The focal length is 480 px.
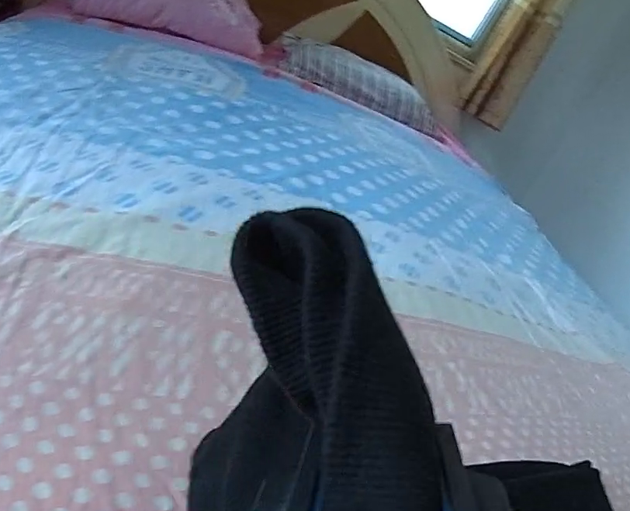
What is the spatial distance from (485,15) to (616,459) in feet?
6.69

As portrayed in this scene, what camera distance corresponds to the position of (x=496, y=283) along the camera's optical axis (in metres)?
0.74

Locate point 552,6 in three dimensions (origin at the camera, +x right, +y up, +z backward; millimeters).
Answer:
(980, 1140, -1696)

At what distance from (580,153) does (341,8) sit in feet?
4.47

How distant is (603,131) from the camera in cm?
196.4

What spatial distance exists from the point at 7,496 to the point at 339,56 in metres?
1.65

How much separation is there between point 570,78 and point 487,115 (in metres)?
0.54

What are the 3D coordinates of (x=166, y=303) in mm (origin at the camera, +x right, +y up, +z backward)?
(-127, -38, -389)

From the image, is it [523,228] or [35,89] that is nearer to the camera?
[35,89]

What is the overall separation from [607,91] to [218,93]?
2003 millimetres

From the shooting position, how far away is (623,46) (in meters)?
1.90

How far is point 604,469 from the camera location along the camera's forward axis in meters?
0.41

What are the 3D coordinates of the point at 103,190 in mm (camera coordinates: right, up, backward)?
(-234, 76, -486)

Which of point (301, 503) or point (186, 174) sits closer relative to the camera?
point (301, 503)

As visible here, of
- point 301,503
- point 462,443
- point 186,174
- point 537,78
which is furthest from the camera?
point 537,78

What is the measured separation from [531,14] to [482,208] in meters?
1.24

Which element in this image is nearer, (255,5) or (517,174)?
(255,5)

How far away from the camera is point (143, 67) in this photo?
92.9 centimetres

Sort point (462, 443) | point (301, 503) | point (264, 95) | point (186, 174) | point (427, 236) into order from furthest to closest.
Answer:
1. point (264, 95)
2. point (427, 236)
3. point (186, 174)
4. point (462, 443)
5. point (301, 503)

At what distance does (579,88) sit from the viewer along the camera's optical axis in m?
2.04

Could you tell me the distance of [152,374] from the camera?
0.32 meters

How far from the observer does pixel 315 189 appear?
2.415 feet

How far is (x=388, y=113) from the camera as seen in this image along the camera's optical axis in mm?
1571
